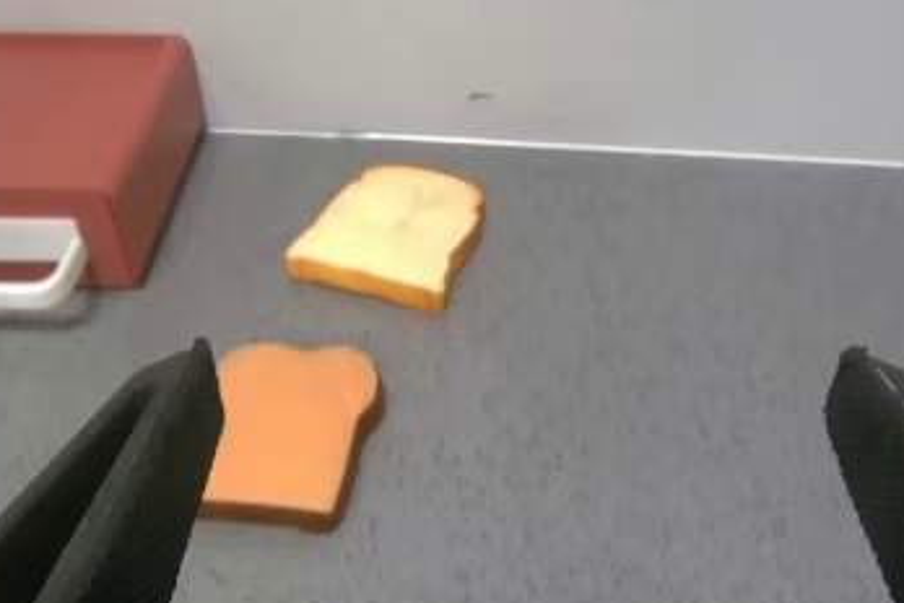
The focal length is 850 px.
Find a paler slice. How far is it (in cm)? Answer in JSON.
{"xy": [388, 232], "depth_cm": 51.2}
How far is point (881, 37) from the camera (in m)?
0.497
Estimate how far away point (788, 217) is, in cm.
54.0
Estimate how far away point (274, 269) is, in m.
0.518
